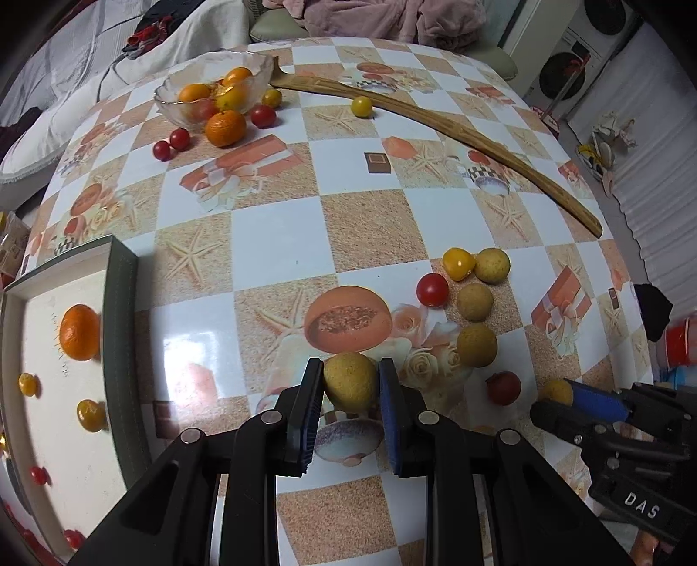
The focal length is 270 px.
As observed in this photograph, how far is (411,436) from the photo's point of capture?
0.242 feet

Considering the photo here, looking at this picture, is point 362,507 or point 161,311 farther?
point 161,311

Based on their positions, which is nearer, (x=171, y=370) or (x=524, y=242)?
(x=171, y=370)

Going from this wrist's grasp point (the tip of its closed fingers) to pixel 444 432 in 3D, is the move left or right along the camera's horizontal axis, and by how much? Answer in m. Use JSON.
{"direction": "right", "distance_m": 0.028}

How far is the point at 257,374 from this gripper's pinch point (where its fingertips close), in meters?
0.056

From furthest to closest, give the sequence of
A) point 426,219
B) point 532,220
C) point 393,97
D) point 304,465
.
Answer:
point 393,97, point 532,220, point 426,219, point 304,465

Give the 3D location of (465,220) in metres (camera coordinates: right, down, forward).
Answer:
(0.092, -0.062, 0.197)

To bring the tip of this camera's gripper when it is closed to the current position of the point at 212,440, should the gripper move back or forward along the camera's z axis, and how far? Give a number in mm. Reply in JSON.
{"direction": "back", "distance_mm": 61}

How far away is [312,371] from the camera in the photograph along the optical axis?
108 millimetres

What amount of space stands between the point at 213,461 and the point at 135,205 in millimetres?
219

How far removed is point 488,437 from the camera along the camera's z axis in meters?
0.070

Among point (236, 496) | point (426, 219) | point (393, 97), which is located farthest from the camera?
point (393, 97)

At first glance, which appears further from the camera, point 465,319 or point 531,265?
point 531,265

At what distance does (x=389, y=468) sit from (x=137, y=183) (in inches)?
11.99

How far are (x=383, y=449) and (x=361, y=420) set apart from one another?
0.023 metres

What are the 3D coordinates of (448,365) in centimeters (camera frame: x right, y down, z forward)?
(6.2, 4.3, 16.0)

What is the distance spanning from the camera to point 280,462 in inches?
2.62

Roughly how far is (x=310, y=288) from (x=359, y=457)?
4.20 inches

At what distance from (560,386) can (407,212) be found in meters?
0.161

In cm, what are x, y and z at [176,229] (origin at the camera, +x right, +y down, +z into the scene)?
(-13.0, -5.1, 16.5)

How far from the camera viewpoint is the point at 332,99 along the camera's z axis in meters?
0.230

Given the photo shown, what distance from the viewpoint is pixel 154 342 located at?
140 millimetres

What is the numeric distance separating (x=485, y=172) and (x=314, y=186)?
0.169 meters

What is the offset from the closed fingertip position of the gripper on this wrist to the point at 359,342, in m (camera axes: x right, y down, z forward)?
(0.005, -0.008, 0.027)

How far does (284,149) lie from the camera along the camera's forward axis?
19.7 centimetres

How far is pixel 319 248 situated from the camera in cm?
17.3

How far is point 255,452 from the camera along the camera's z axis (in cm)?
6.3
